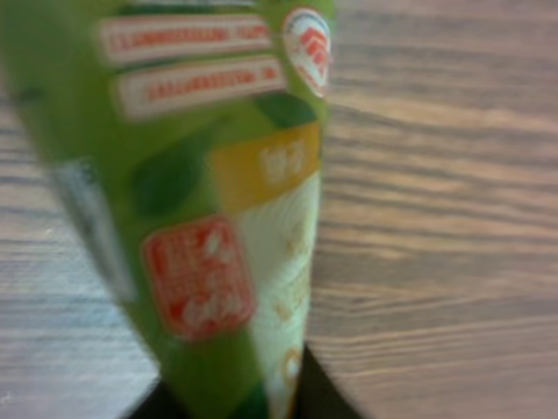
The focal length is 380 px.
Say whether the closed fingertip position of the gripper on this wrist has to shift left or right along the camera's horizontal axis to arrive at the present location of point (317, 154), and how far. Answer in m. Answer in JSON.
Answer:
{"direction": "right", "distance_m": 0.020}

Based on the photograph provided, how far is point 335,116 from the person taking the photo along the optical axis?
116mm

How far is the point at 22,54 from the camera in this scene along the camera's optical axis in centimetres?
8.6

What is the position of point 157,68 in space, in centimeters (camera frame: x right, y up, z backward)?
(-2.9, 3.3, -8.6)

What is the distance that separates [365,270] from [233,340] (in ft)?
0.285

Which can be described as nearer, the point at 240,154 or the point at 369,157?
the point at 240,154

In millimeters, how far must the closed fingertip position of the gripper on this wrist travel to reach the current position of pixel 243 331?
29

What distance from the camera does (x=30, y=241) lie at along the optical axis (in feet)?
0.354

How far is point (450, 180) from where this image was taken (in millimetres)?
137

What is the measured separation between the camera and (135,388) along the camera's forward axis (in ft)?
0.461

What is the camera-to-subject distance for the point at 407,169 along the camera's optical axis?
5.13 inches

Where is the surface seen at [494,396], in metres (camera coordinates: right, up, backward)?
(0.107, -0.093, -0.197)

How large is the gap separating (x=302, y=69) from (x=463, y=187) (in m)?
0.076

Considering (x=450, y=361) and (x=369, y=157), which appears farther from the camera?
(x=450, y=361)

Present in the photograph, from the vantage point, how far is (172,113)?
0.086 m

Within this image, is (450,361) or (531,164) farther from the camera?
(450,361)

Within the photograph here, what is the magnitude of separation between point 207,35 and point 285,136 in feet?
0.102

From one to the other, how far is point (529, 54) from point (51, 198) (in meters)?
0.152

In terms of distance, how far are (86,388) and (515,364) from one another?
7.60 inches

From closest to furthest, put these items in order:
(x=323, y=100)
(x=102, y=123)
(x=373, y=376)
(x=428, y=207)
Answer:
(x=102, y=123), (x=323, y=100), (x=428, y=207), (x=373, y=376)

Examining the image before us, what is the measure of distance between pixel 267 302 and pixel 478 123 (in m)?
0.100

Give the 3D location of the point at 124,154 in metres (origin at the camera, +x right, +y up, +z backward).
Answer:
(-0.036, 0.013, -0.085)

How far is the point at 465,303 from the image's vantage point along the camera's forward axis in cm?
16.4

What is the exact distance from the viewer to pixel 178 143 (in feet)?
0.276

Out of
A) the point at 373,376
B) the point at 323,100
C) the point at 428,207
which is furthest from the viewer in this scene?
the point at 373,376

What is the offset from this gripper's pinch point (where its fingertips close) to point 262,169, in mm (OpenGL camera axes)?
(5, 44, 5)

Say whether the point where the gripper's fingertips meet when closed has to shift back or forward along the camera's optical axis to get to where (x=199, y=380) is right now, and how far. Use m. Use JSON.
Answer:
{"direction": "back", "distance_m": 0.030}
